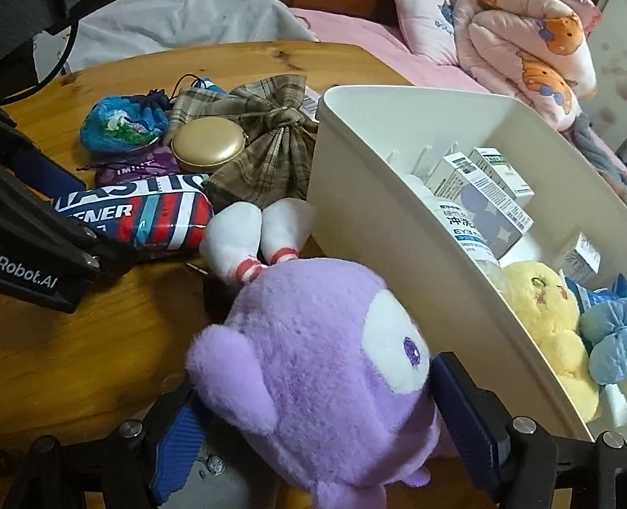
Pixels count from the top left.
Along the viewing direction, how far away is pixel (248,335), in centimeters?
9.4 centimeters
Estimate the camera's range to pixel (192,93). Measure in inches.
9.8 inches
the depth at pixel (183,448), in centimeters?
7.4 centimeters
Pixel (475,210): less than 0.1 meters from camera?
no
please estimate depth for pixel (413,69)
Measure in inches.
30.6 inches
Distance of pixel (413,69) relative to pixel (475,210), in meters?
0.728 meters
